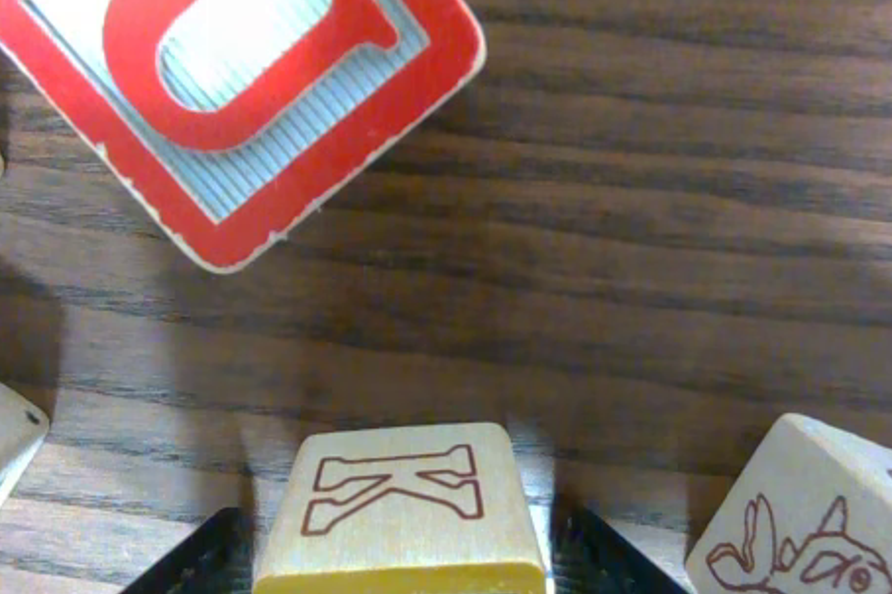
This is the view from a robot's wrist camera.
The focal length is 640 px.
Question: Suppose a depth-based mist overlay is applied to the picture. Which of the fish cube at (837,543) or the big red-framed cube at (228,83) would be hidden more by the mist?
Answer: the fish cube

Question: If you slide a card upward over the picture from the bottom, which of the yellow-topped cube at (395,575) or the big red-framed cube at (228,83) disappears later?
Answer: the big red-framed cube

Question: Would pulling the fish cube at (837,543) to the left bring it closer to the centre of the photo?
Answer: yes

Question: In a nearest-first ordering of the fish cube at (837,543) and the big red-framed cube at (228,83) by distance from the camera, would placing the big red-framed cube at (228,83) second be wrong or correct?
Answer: wrong

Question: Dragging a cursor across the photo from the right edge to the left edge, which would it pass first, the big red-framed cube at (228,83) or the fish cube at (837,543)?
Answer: the fish cube

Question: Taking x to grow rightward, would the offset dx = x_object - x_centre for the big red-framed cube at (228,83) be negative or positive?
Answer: negative

